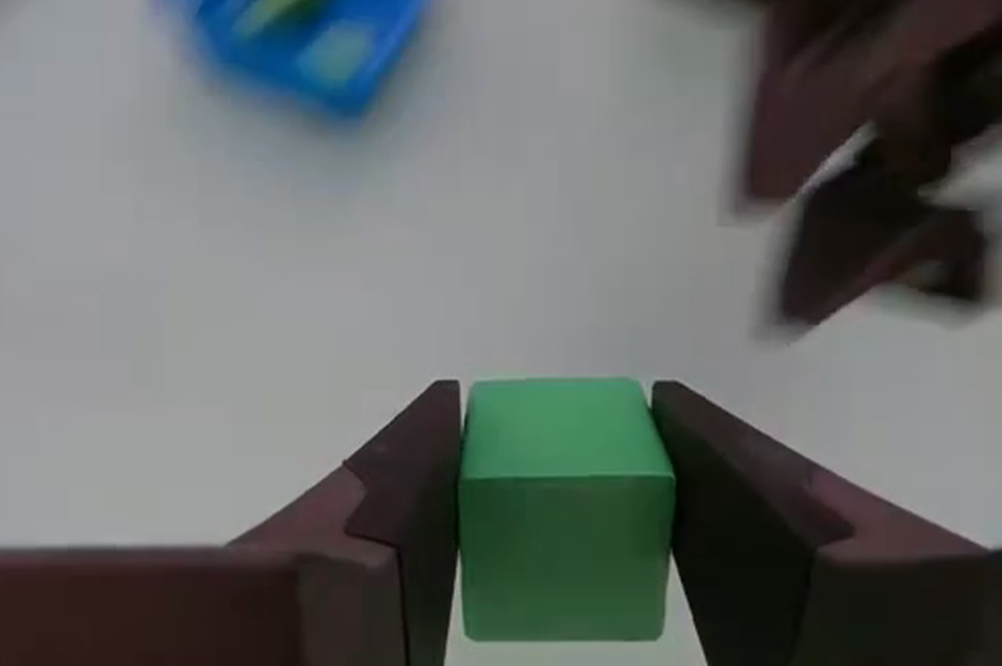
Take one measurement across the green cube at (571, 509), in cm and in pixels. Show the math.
True size ≈ 2.8 cm
Edge pixels: (459, 509), (673, 509)
Size in the image = 673 − 459 = 214 px
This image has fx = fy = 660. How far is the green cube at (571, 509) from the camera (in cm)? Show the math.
Distance from the camera = focal length × true size / size in the image = 660 × 2.8 / 214 = 8.6 cm
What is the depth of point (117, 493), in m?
0.27
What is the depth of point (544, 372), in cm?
32.9
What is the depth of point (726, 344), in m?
0.36
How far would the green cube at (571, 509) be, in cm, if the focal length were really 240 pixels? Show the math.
Distance from the camera = focal length × true size / size in the image = 240 × 2.8 / 214 = 3.1 cm
